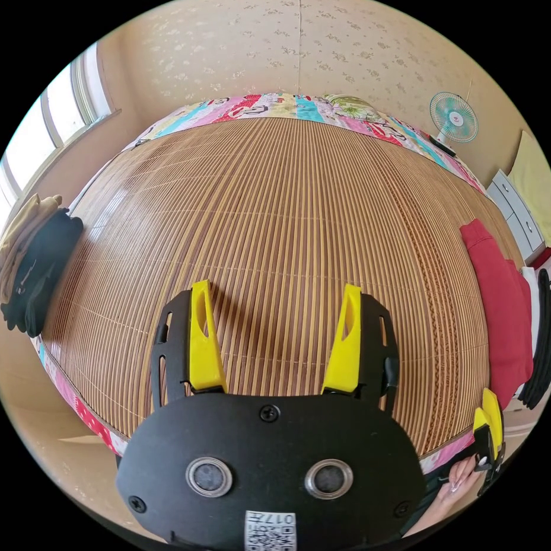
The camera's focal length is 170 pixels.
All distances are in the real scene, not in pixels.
The distance separating the spot at pixel (314,159) and the spot at pixel (154,245) is roughly 0.378 m.
Seen from the camera, the spot at pixel (203,165) lies at a depth of 0.333 m.
Depth comparison of the spot at pixel (314,159) and the spot at pixel (314,356): the farther is the spot at pixel (314,159).
